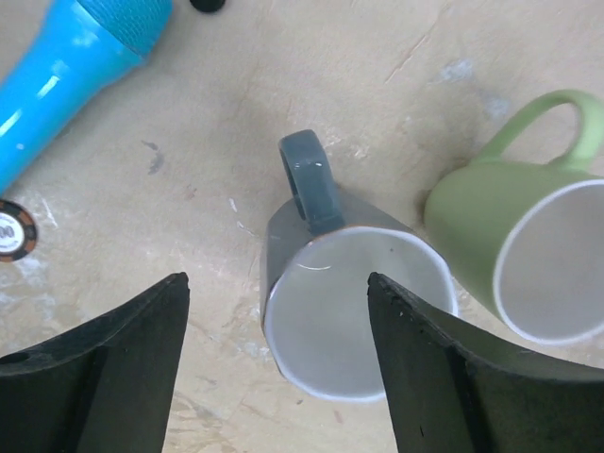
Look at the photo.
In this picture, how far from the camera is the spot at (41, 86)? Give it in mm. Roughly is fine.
Roughly 192 mm.
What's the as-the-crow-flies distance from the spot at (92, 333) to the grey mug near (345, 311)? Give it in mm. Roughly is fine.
It comes to 118 mm.
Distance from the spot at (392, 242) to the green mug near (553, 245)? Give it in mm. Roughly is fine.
134 mm or so.
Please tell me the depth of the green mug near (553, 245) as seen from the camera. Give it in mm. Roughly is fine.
Maybe 242 mm.
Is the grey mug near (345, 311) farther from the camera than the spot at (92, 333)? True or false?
true
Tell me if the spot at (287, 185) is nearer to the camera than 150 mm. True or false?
false
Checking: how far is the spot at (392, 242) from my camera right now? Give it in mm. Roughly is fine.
Roughly 165 mm from the viewpoint.
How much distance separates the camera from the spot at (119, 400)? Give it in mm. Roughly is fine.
The depth is 82 mm.
